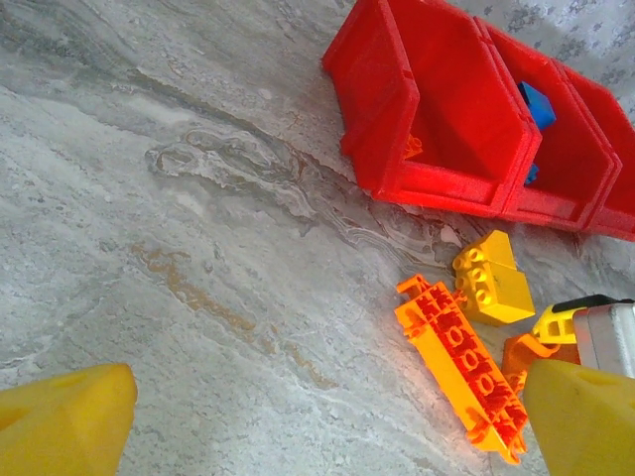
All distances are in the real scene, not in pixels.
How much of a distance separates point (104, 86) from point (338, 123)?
16.4 cm

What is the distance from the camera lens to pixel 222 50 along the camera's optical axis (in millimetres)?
283

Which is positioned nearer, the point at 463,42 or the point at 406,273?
the point at 406,273

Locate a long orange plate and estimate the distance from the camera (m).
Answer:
(461, 367), 0.228 m

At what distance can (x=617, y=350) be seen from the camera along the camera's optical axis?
0.176 metres

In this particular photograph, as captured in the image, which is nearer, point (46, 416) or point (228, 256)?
point (46, 416)

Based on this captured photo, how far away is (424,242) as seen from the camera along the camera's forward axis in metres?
0.293

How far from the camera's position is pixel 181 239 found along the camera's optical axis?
0.202m

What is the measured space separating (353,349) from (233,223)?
0.099 m

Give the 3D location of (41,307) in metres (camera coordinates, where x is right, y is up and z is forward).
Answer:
(-0.116, -0.029, 0.159)

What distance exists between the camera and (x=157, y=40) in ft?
0.843

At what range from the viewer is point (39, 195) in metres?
0.178

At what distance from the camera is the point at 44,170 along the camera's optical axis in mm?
184

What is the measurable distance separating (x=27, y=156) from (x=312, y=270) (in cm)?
15.5

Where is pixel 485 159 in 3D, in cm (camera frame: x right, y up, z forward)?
(13.0, 6.3, 30.8)

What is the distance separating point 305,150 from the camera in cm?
27.6

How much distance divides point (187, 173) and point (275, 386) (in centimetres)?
12.6

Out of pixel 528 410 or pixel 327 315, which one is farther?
pixel 327 315
